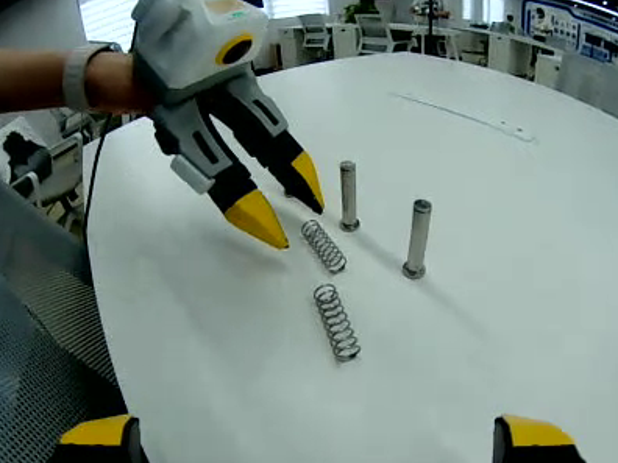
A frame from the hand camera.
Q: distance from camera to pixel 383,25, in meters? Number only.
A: 3.06
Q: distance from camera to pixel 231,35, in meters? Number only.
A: 0.16
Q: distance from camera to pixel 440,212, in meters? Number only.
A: 0.29
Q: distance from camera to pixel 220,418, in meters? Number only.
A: 0.16
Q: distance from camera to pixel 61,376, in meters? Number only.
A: 0.18
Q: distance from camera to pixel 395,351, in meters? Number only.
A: 0.18
